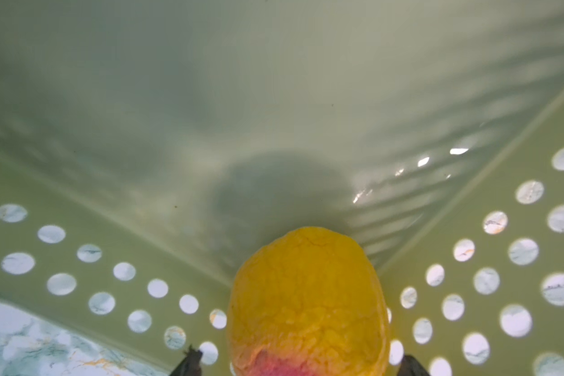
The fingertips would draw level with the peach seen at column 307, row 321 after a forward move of 1.5 cm.
